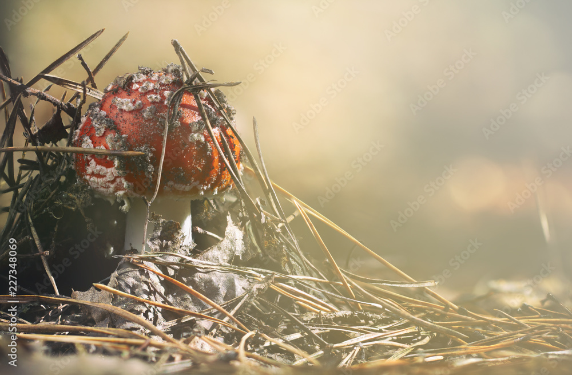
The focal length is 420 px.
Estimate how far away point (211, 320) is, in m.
0.096
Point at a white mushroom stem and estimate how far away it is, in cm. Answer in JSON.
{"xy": [159, 209], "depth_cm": 12.6}
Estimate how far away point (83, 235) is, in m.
0.132
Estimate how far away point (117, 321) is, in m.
0.091
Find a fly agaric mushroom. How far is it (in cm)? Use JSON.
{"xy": [145, 134], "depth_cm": 11.2}
